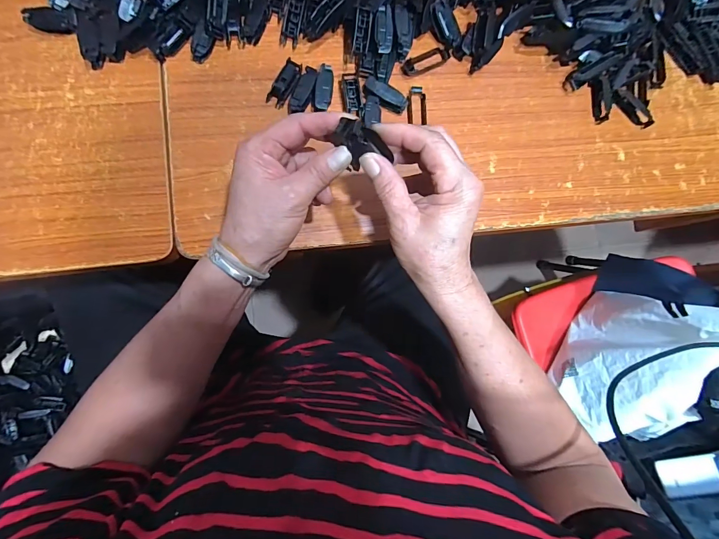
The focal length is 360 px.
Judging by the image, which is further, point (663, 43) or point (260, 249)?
point (663, 43)

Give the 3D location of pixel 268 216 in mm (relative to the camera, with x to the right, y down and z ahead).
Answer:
(-67, -39, 262)

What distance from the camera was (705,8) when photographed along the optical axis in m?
0.427

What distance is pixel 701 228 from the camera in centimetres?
102.4

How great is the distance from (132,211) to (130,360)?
15.1 cm

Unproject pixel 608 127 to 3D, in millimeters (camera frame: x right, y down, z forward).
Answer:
(285, -164, 415)

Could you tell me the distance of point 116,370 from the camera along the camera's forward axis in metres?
0.272

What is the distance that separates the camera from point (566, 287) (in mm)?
608

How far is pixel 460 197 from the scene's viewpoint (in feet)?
0.815

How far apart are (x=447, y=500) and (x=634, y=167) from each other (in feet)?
1.358

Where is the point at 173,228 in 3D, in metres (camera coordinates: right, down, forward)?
(-0.181, -0.040, 0.346)

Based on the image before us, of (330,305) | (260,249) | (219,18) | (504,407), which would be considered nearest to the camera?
(260,249)

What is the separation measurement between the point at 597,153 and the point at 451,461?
37.1 cm

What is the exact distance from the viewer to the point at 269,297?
0.907m

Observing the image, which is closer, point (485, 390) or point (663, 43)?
point (485, 390)

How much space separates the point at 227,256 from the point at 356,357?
23.0 cm

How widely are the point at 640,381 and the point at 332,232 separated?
427mm

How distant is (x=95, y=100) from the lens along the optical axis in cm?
34.5

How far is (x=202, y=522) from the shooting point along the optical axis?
20.0 centimetres

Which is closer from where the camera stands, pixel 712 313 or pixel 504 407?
pixel 504 407

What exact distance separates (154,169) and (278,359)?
0.254 meters

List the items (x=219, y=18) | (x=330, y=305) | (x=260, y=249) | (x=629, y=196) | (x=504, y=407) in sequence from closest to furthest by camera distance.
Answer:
(x=260, y=249) < (x=504, y=407) < (x=219, y=18) < (x=629, y=196) < (x=330, y=305)

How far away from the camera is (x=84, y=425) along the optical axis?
260 mm
